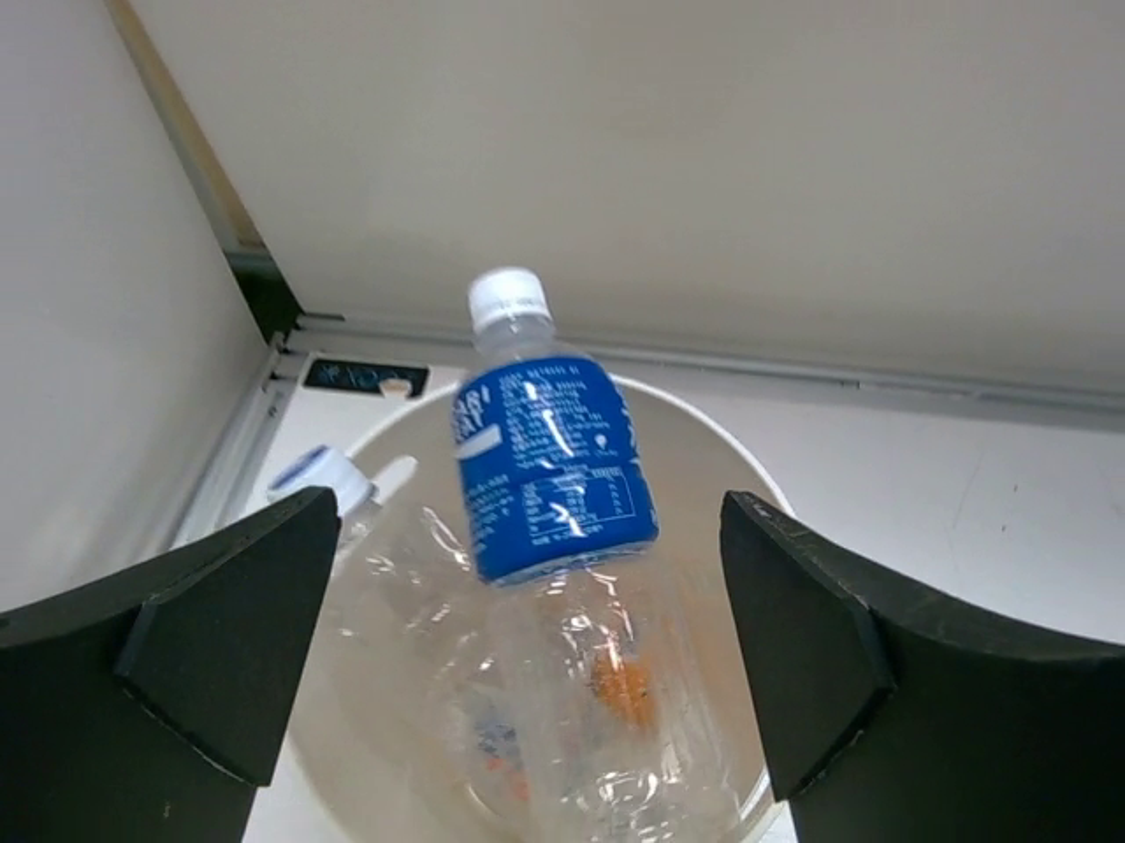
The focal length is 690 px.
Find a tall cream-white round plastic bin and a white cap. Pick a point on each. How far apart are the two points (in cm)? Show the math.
Tall cream-white round plastic bin: pixel (377, 771), depth ~ 24.9 cm
White cap: pixel (510, 290), depth ~ 25.9 cm
Gap across the image ~ 18.3 cm
Depth gap = 25.9 - 24.9 = 1.0 cm
Total distance = sqrt(gap across the image**2 + depth gap**2) = sqrt(18.3**2 + 1.0**2) = 18.3 cm
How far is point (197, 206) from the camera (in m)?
0.540
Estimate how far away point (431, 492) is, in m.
0.305
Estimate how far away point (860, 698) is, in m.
0.080
